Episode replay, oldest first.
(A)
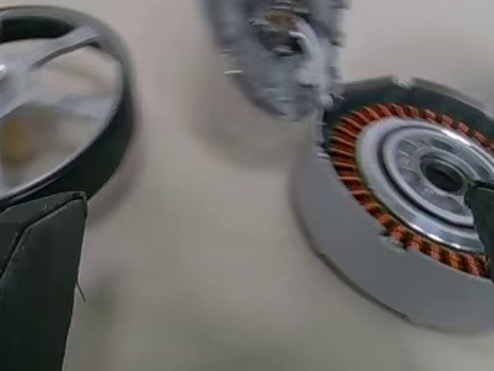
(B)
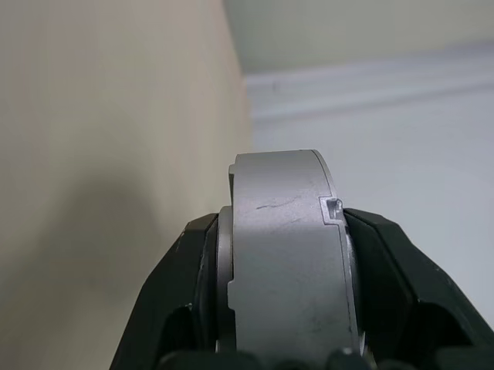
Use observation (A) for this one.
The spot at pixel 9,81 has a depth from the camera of 14 cm.
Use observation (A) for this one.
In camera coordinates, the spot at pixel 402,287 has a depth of 16 cm.
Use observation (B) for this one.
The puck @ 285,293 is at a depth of 7 cm.
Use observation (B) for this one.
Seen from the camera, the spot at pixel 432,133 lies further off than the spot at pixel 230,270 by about 75 cm.
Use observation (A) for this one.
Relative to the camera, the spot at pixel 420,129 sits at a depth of 19 cm.
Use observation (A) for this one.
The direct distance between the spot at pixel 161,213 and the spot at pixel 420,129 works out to 9 cm.
